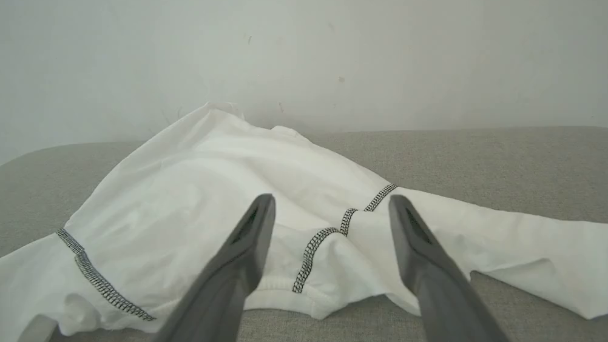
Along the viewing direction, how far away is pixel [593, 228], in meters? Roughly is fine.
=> 0.19m.
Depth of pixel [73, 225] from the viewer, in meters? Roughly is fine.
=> 0.33m.
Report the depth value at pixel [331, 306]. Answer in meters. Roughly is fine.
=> 0.20m.
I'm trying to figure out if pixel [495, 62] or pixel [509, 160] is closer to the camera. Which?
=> Pixel [509, 160].
